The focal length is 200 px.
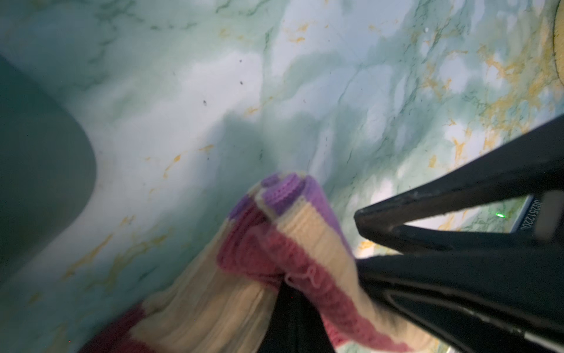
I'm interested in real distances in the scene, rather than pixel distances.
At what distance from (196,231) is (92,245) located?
34mm

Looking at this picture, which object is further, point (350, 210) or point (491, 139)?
point (491, 139)

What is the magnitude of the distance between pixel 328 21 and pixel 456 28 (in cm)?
11.2

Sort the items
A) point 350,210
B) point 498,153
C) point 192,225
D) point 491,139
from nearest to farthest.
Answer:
point 498,153 < point 192,225 < point 350,210 < point 491,139

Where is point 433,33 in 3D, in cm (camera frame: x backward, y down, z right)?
(-13.5, -8.3, 9.6)

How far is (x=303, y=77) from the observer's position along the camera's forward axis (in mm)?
99

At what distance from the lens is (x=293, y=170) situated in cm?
10.0

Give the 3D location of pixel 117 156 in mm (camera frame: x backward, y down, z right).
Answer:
(-72, -2, -65)

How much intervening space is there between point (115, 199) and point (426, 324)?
11.8 cm

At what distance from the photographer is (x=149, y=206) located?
0.077 metres

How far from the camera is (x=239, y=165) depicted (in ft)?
0.294

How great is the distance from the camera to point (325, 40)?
4.05 inches

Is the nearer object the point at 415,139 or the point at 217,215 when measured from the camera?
the point at 217,215

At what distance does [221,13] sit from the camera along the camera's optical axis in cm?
8.3

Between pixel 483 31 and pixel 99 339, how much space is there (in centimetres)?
28.7

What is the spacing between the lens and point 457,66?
147 millimetres

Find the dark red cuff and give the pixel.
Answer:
[275,254]

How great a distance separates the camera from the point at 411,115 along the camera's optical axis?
0.429ft
